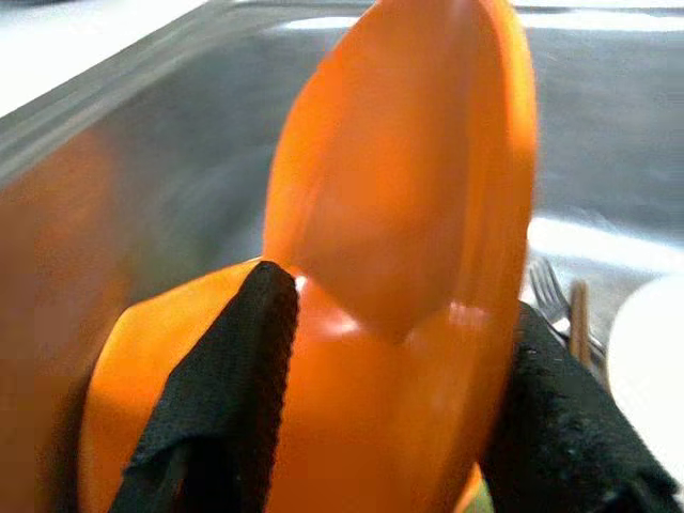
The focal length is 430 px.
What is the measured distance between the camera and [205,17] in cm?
30.4

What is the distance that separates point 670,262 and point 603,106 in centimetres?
12.9

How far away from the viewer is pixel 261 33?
0.30 meters

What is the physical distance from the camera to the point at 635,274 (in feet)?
1.05

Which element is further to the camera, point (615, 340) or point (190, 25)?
point (190, 25)

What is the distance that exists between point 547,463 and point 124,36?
13.22 inches

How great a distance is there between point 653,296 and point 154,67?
1.108 ft

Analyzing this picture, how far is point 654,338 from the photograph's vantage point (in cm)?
25.4

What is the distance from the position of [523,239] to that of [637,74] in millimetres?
302

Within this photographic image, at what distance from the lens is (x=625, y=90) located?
11.27 inches

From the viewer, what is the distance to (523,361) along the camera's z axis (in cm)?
6.7

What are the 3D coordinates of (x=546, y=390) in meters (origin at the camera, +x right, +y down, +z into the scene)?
(0.031, 0.021, 0.063)

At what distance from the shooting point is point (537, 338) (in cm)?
7.1

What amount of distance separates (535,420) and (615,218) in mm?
338

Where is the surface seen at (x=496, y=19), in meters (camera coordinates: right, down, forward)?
(0.025, -0.037, 0.067)

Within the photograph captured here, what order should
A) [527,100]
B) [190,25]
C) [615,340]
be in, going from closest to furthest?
1. [527,100]
2. [615,340]
3. [190,25]

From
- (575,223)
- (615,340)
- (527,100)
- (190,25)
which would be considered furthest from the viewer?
(575,223)

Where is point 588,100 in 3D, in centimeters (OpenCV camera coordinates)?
(17.3, -10.5, 29.6)

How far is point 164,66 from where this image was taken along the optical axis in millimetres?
269

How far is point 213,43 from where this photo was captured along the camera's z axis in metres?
0.29

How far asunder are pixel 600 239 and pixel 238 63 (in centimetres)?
31.1

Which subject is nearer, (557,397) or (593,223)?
(557,397)
